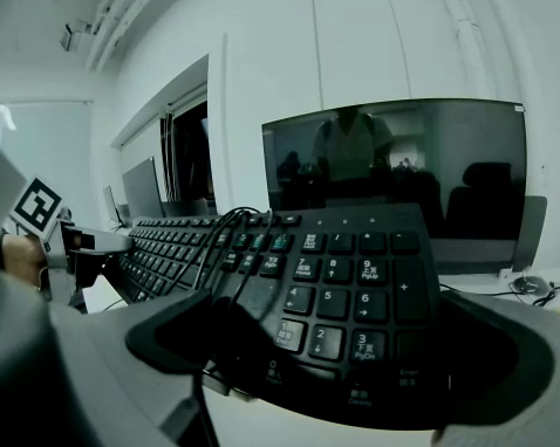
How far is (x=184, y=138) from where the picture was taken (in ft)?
4.46

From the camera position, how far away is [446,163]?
23.1 centimetres

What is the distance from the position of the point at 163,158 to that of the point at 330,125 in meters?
1.60

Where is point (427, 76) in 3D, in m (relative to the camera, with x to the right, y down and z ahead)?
(0.445, -0.468, 0.320)

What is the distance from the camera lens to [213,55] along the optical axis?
2.215ft

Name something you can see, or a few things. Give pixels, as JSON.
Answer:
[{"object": "keyboard", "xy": [337, 277]}]

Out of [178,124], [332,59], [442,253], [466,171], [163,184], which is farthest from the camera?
[163,184]

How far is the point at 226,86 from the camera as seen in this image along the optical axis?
694 mm

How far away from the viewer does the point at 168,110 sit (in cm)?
121.7

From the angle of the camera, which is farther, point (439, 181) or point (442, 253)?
point (442, 253)

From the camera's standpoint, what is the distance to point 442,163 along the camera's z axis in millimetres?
236

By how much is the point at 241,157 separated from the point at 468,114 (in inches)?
30.65

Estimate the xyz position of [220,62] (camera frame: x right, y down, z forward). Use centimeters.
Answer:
(-33.3, -77.0, 66.8)

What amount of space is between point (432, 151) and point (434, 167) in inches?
1.30

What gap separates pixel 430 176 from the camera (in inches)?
10.11

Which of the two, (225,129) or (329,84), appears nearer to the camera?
(329,84)

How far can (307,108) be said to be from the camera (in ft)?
1.81

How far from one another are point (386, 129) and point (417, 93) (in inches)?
12.55
